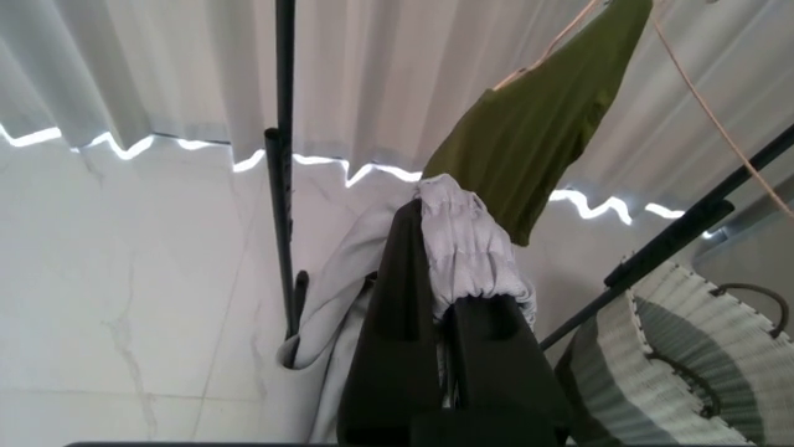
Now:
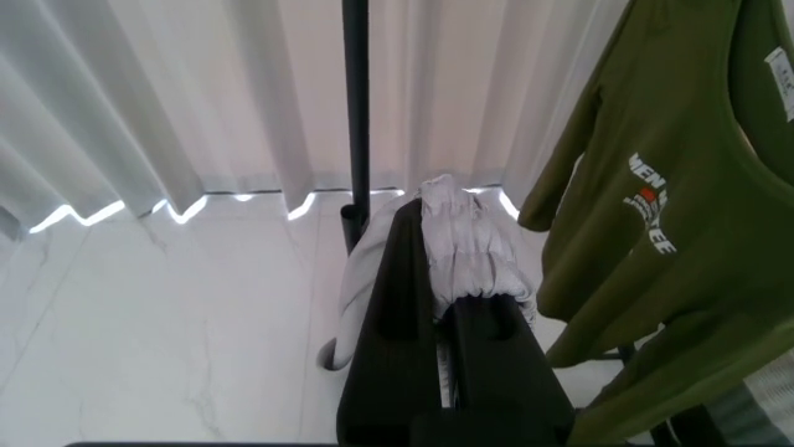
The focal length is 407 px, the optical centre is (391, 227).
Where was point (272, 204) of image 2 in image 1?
[219, 154]
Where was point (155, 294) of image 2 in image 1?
[84, 222]
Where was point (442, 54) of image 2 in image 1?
[397, 34]
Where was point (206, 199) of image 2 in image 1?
[152, 139]
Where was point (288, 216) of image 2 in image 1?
[233, 168]
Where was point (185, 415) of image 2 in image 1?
[99, 338]
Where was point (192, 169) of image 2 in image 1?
[141, 106]
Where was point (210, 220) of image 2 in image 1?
[154, 160]
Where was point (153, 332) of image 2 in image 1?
[76, 257]
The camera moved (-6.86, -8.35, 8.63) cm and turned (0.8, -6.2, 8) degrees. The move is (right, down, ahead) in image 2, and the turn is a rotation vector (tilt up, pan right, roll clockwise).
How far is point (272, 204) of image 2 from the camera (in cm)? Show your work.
Same point in image 1: (219, 154)
Lens distortion: small
With the camera's turn undone = (219, 154) rotated by (-0.8, 6.2, -8) degrees = (261, 183)
Disparity in y = 183 - 204 = -21 px
Pixels from centre = 183 - 227 = -44 px
Depth = (focal length * move down - pixels from centre * move ahead) / disparity = (407 * (-8.35) - (-44) * 8.63) / (-21) = (-3398.45 - (-379.72)) / (-21) = -3018.73 / (-21) = 143.7 cm
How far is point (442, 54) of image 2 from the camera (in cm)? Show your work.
Same point in image 1: (397, 34)
Lens distortion: small
With the camera's turn undone = (397, 34) rotated by (-0.8, 6.2, -8) degrees = (414, 38)
Disparity in x = 414 - 442 = -28 px
Pixels from centre = 414 - 391 = 23 px
Depth = (focal length * move right - pixels from centre * move ahead) / disparity = (407 * (-6.86) - 23 * 8.63) / (-28) = (-2792.02 - 198.49) / (-28) = -2990.51 / (-28) = 106.8 cm
